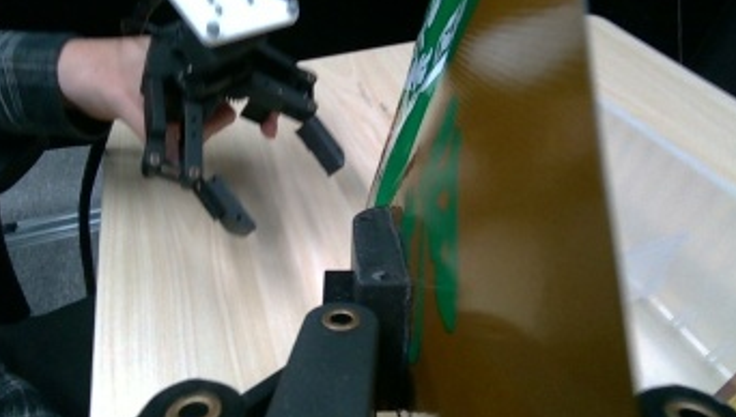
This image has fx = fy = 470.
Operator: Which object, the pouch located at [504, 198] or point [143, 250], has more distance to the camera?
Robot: point [143, 250]
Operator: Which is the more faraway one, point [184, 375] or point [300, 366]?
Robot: point [184, 375]
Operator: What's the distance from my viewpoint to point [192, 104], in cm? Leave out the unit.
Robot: 27.6
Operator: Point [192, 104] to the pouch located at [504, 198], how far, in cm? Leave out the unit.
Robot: 25.6
